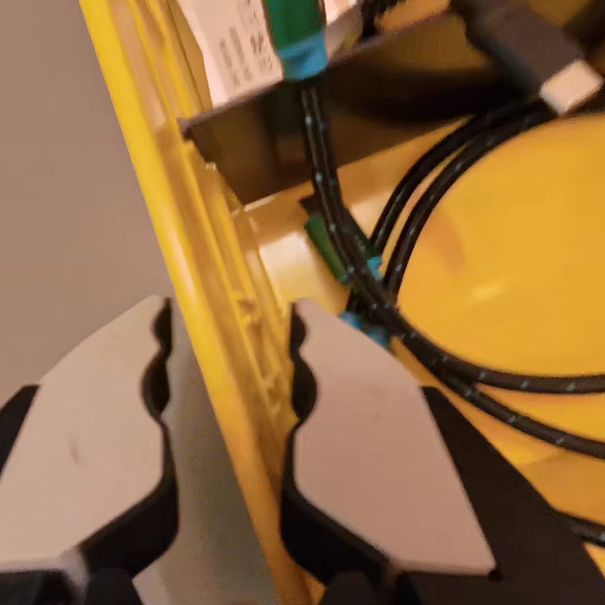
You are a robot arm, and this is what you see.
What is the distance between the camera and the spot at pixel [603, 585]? Roughly 6.3 centimeters from the viewpoint.
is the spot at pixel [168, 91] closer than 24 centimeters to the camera Yes.
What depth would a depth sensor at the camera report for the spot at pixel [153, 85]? It's about 10.9 centimeters away.
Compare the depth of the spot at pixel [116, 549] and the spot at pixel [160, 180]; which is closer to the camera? The closer one is the spot at pixel [116, 549].
